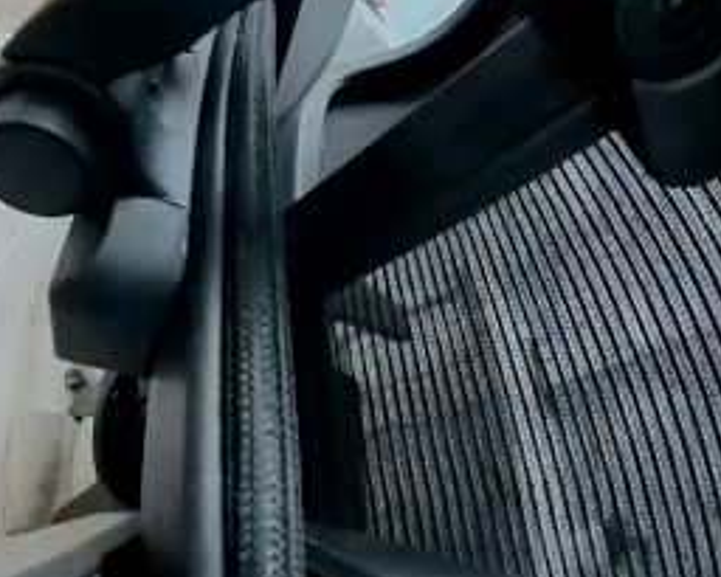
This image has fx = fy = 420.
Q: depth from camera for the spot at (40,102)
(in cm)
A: Close to 8.7 cm.
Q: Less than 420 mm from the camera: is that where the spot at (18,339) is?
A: No.
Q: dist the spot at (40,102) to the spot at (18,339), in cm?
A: Approximately 94.6 cm.
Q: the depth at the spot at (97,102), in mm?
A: The depth is 94 mm.
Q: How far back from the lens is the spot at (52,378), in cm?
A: Looks like 77.8 cm.
